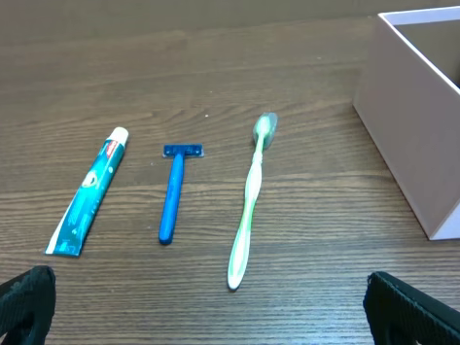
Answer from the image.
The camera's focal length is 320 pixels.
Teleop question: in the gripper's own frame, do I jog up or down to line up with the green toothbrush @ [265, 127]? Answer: down
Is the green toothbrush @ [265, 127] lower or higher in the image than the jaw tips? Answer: higher
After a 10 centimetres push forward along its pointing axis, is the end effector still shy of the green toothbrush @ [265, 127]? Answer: yep
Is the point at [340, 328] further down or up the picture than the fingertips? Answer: down
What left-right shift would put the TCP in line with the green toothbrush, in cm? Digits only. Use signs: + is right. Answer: +5.2
